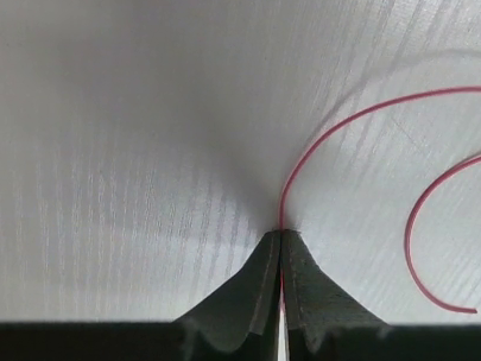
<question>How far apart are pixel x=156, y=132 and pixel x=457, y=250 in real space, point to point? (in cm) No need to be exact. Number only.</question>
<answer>11</answer>
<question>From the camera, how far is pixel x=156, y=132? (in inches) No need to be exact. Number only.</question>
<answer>5</answer>
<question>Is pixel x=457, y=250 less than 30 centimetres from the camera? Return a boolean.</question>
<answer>True</answer>
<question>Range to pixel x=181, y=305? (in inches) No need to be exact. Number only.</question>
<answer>7</answer>
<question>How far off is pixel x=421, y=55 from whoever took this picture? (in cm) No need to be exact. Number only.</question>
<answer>12</answer>
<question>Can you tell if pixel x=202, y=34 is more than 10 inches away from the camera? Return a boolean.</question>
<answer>False</answer>
